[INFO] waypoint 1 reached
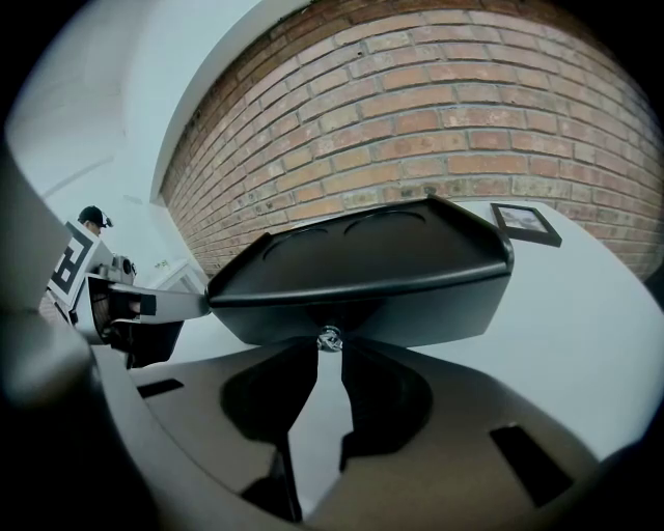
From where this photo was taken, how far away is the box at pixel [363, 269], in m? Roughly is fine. Depth: 0.11 metres.
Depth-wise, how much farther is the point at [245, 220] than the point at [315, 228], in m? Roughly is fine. Estimated 0.50 metres.
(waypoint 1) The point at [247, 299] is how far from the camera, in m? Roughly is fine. It's about 0.12 metres away.
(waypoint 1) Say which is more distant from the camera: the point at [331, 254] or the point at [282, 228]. The point at [282, 228] is further away.
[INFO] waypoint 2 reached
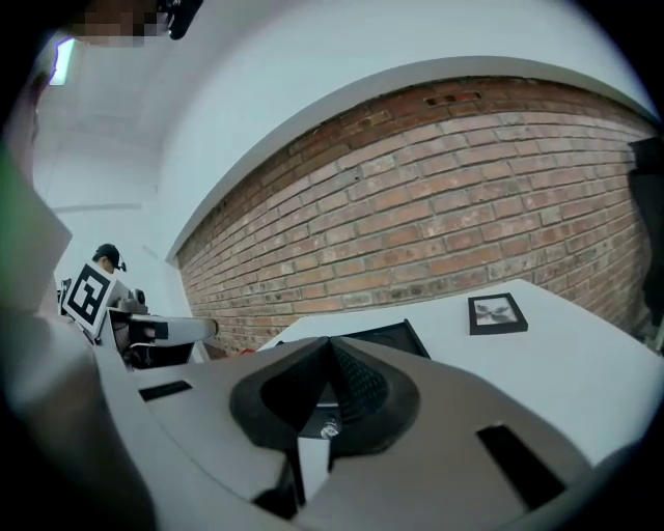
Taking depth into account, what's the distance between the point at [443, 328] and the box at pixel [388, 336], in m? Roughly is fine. 0.17 metres
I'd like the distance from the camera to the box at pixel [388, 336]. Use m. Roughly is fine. 0.22 metres from the camera.
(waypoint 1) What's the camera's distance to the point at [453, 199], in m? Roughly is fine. Its depth is about 0.34 metres.
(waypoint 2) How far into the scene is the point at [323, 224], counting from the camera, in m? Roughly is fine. Approximately 0.54 metres.
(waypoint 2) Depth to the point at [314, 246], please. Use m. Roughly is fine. Depth: 0.57 metres.
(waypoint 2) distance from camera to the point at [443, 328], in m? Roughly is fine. The camera is 0.28 metres from the point at [443, 328].
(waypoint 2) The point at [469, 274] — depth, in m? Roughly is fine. Depth: 0.38 metres.
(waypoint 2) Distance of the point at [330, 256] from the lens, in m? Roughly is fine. About 0.55 metres.
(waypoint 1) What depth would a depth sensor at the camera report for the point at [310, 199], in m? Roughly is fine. Around 0.50 metres.
